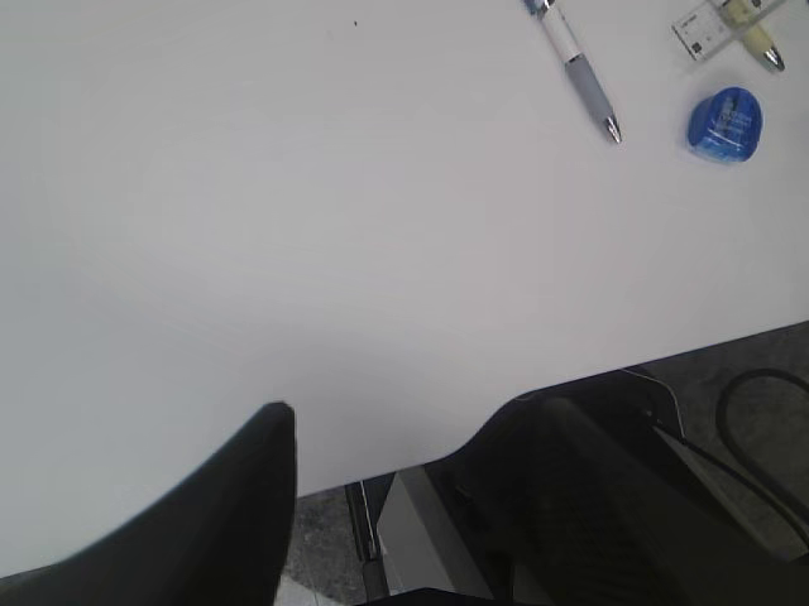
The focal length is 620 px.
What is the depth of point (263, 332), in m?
0.34
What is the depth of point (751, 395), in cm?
124.5
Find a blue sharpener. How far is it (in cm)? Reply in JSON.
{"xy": [726, 125], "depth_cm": 36.4}
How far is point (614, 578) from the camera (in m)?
0.08
